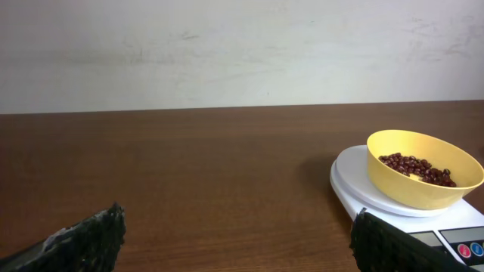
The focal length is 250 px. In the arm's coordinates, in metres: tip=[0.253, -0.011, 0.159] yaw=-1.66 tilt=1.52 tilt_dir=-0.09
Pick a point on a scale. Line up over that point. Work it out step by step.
Scale: at (448, 227)
Spot straight below the gripper: below the image
Error right in the image: about 0.233 m
Error up in the image: about 0.125 m
Image right, in the arm's axes = (cos(yaw), sin(yaw)) = (cos(-1.66), sin(-1.66)) = (-0.089, -0.996)
Image up, in the arm's axes = (-sin(yaw), cos(yaw)) = (0.996, -0.089)
Move = error right * image right + error up * image up = 0.233 * (-0.089, -0.996) + 0.125 * (0.996, -0.089) = (0.104, -0.243) m
Target = tip + move = (0.253, -0.011) + (0.104, -0.243) = (0.357, -0.254) m
Length of the move = sqrt(0.104^2 + (-0.243)^2) = 0.264 m
Lined up before moving (within 0.02 m)? 0.264 >= 0.02, so no
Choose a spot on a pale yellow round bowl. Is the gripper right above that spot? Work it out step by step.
Pale yellow round bowl: at (424, 196)
Spot straight below the gripper: below the image
Error right in the image: about 0.193 m
Error up in the image: about 0.129 m
Image right, in the arm's axes = (cos(yaw), sin(yaw)) = (cos(-1.66), sin(-1.66)) = (-0.089, -0.996)
Image up, in the arm's axes = (-sin(yaw), cos(yaw)) = (0.996, -0.089)
Move = error right * image right + error up * image up = 0.193 * (-0.089, -0.996) + 0.129 * (0.996, -0.089) = (0.111, -0.204) m
Target = tip + move = (0.253, -0.011) + (0.111, -0.204) = (0.364, -0.215) m
Length of the move = sqrt(0.111^2 + (-0.204)^2) = 0.232 m
Lined up (within 0.02 m)? 0.232 >= 0.02, so no
